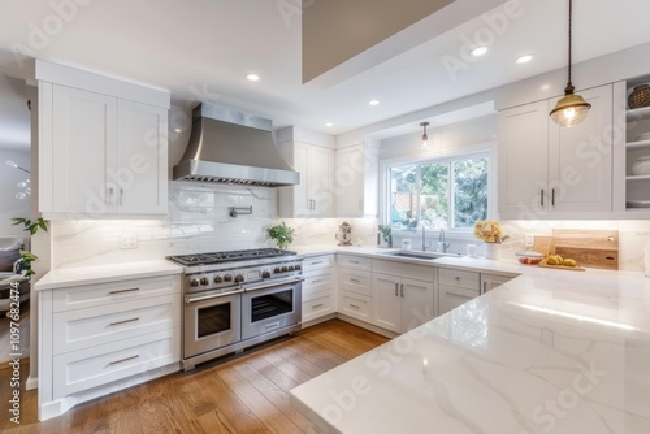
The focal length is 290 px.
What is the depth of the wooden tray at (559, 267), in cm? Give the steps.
Endpoints: (538, 265), (585, 269)
Actual size ≈ 37.9 cm
Apparent size = √((585 - 538)² + (269 - 265)²) = 47 px
Depth = focal length × actual size / apparent size = 290 × 37.9 / 47 = 233.9 cm
